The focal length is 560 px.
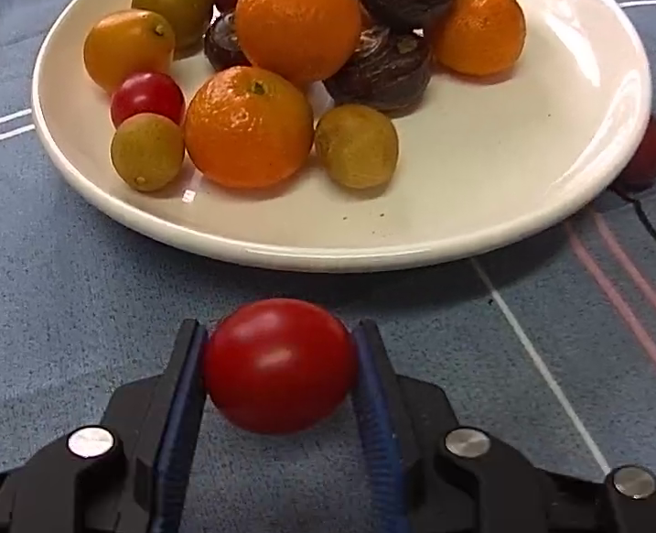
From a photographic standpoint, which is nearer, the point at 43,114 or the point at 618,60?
the point at 43,114

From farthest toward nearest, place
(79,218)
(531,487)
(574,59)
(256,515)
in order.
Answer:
(574,59) > (79,218) > (256,515) > (531,487)

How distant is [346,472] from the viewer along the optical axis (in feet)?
0.462

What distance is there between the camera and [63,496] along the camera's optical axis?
6.6 cm

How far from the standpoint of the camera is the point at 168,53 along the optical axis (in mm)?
203

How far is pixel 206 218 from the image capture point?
179 millimetres

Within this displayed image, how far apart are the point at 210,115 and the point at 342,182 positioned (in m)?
0.047

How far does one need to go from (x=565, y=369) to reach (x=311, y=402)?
89 mm

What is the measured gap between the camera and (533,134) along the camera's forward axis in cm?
20.2

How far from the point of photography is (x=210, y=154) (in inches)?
6.73

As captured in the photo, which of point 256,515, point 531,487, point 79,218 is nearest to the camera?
point 531,487

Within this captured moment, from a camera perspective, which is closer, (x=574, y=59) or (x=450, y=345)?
(x=450, y=345)

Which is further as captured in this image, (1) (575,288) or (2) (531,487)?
(1) (575,288)

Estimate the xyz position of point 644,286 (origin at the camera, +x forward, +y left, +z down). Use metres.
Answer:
(0.173, -0.109, 0.010)

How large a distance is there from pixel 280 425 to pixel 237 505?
0.138 ft

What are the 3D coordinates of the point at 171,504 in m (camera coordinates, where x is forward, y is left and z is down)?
(0.077, 0.022, 0.036)

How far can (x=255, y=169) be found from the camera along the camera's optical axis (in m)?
0.174

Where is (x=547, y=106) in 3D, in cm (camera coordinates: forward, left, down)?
(21.0, -9.0, -6.2)

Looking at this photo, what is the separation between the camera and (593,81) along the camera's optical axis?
0.207 m

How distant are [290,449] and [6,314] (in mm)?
105

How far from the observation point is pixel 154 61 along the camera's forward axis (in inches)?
7.88

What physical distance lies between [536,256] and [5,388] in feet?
0.579

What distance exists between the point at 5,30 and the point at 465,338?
30.7cm
